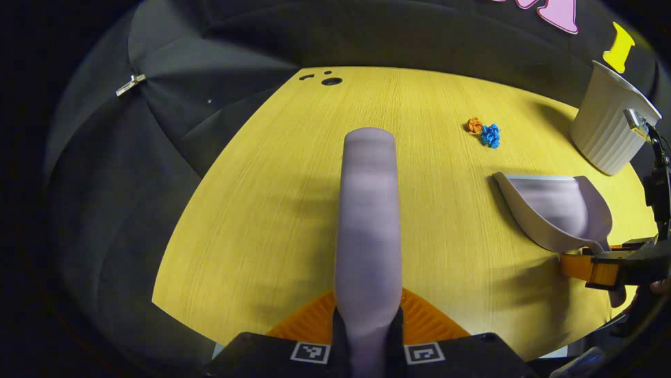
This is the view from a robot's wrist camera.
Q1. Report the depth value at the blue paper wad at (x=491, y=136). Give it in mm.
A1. 273

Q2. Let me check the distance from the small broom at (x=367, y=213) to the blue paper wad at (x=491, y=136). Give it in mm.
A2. 298

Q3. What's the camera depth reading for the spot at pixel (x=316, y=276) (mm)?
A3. 203

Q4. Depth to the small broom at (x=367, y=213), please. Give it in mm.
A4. 113

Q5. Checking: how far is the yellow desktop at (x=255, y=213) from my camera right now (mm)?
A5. 263

